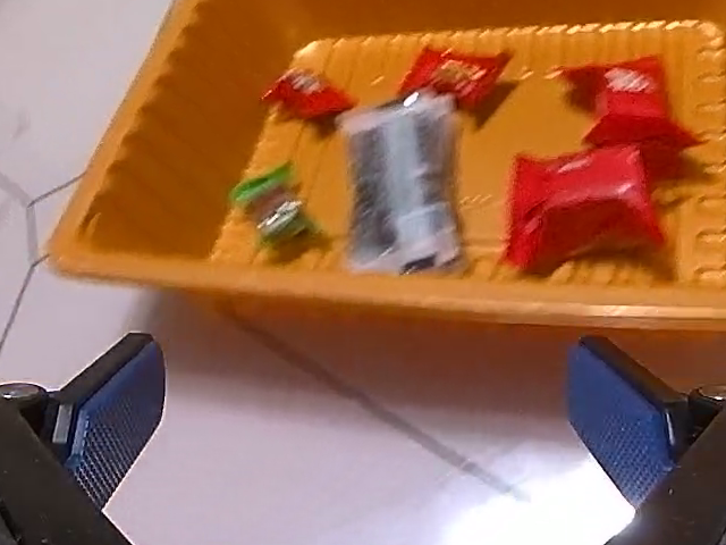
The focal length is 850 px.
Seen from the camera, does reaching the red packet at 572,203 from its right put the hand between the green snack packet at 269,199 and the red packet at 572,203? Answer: No.
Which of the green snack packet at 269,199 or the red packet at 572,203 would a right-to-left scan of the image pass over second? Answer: The green snack packet.
